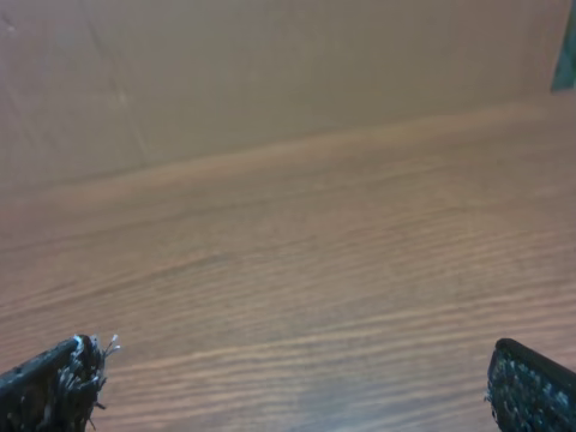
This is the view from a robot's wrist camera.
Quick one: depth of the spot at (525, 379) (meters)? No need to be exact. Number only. 0.08
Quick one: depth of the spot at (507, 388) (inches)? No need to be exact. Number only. 3
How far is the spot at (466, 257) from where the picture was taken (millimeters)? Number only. 347
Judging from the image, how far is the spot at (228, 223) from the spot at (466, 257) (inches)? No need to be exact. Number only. 10
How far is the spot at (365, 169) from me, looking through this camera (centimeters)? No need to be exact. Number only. 51
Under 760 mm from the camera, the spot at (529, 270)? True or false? True
